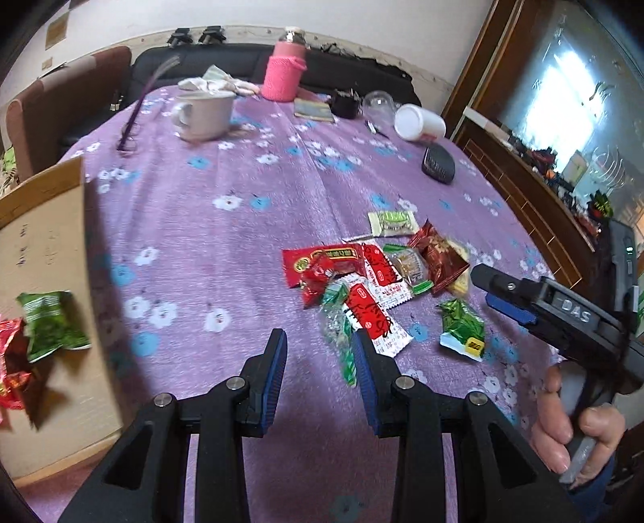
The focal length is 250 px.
<question>In three-dimensional space, how far apart are the spot at pixel x=519, y=233 and the spot at pixel x=472, y=249?</question>
<answer>Best guess: 220 millimeters.</answer>
<question>So how far away from us is the spot at pixel x=480, y=216 in this picture?</question>
<answer>Close to 355 millimeters.</answer>
<question>Distance of the spot at pixel x=347, y=125 from the lens?</question>
<answer>It's 435 millimeters away.</answer>
<question>distance the spot at pixel x=314, y=168 and the spot at pixel x=347, y=125</question>
<answer>I'd say 242 millimeters.</answer>
<question>Please tell me the depth of the spot at pixel x=232, y=123 as seen from the camera.</question>
<answer>Maybe 330 millimeters.</answer>
